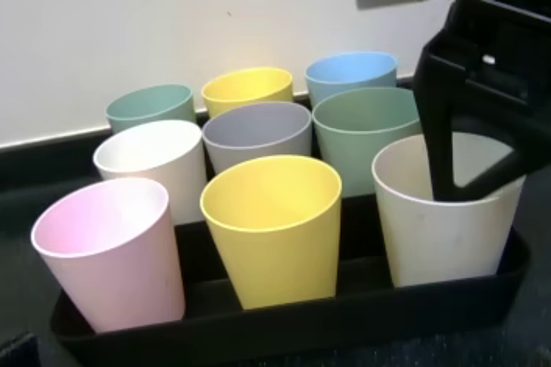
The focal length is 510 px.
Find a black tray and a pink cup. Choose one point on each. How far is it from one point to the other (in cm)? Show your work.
Black tray: pixel (281, 327), depth: about 27.6 cm
Pink cup: pixel (113, 250), depth: about 25.5 cm
Gap in the image plane: about 9.6 cm
Depth gap = 27.6 - 25.5 = 2.1 cm
Distance = sqrt(gap in the image plane^2 + depth gap^2) = sqrt(9.6^2 + 2.1^2) = 9.8 cm
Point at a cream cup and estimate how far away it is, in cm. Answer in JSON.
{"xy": [445, 228], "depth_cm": 25.2}
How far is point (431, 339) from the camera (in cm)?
28.7
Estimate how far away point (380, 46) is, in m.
0.50
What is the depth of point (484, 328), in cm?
28.8
